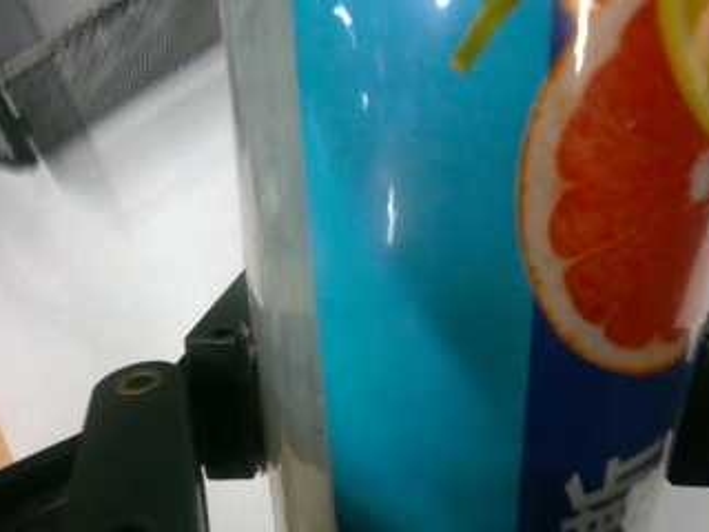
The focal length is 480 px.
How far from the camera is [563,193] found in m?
0.047

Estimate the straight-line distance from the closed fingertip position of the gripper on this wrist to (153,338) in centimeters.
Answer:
15.8

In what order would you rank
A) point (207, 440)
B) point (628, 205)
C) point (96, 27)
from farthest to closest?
point (96, 27) > point (207, 440) > point (628, 205)

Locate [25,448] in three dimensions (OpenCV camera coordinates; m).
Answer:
(-0.148, 0.083, 0.230)

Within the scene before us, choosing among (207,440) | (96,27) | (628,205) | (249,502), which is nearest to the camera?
(628,205)

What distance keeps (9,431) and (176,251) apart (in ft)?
0.366

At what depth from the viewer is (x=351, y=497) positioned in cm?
6.2

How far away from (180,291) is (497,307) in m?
0.196

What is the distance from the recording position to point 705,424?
0.232ft

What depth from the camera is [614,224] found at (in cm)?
4.8

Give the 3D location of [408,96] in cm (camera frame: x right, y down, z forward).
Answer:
(0.5, -1.7, 4.7)

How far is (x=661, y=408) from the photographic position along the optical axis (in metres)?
0.057

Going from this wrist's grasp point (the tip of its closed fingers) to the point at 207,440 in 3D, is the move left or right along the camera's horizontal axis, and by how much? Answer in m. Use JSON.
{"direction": "left", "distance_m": 0.041}

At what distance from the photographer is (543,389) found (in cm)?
5.3

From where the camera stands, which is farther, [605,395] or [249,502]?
[249,502]

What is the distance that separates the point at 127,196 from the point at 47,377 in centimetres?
9.0

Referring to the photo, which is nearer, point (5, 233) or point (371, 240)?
point (371, 240)

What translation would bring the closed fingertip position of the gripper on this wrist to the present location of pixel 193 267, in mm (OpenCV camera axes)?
(-90, -6, 112)

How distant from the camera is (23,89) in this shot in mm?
189

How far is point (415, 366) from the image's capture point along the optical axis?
54mm

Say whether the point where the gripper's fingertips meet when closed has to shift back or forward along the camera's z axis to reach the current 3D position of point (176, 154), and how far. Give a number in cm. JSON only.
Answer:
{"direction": "forward", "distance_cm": 11.8}

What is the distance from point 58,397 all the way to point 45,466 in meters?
0.189

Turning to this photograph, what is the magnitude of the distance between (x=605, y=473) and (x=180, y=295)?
0.199 metres

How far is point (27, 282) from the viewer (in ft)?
0.776

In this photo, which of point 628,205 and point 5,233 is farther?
point 5,233

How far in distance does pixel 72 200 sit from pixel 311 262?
222 mm

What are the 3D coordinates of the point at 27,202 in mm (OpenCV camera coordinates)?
(-153, -30, 240)
